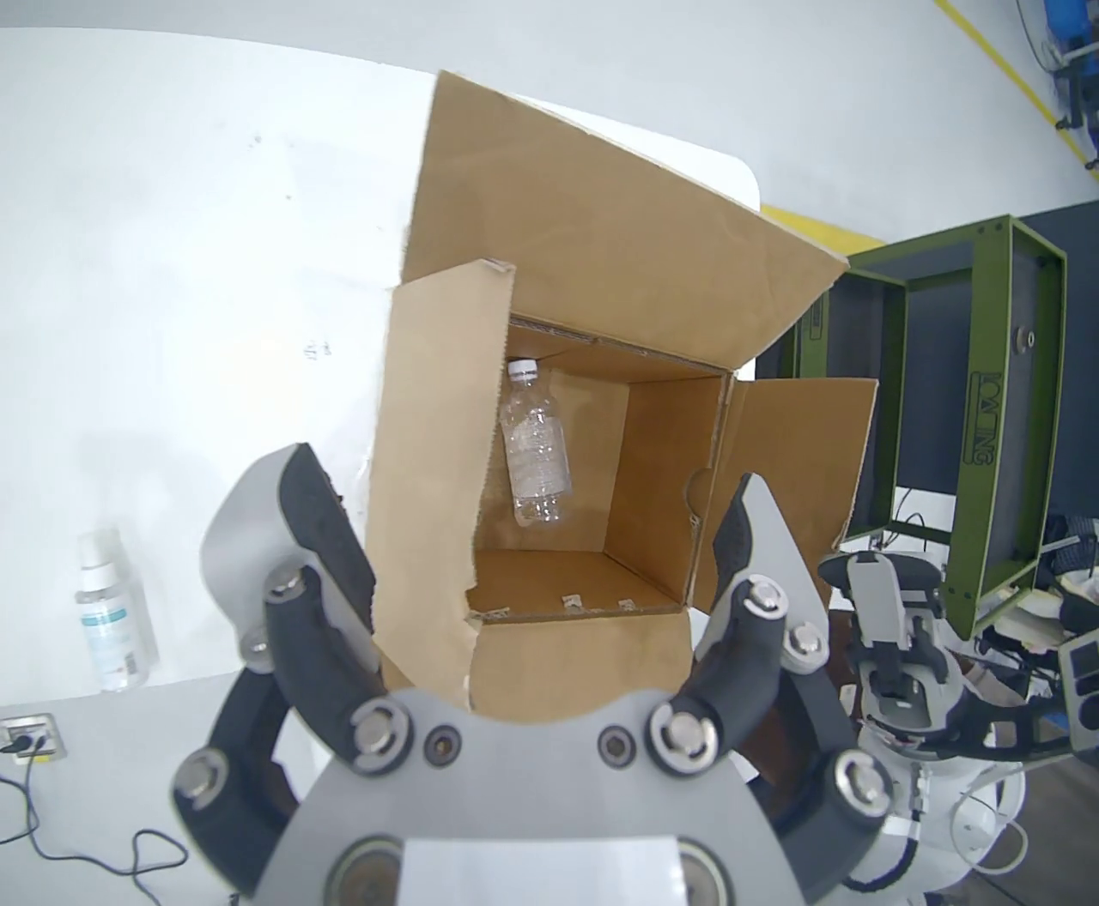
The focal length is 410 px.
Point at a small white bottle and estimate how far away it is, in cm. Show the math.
Pixel: (539, 480)
Opposite edges: (504, 446), (563, 437)
Apparent size = sqrt((563 - 504)**2 + (446 - 437)**2) = 60 px
Actual size ~ 6.5 cm
Distance from the camera = focal length * actual size / apparent size = 410 * 6.5 / 60 = 44.4 cm
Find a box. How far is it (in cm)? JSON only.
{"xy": [555, 246], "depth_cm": 24.7}
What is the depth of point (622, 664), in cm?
34.0
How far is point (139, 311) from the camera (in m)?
0.33
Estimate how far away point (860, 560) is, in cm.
21.3
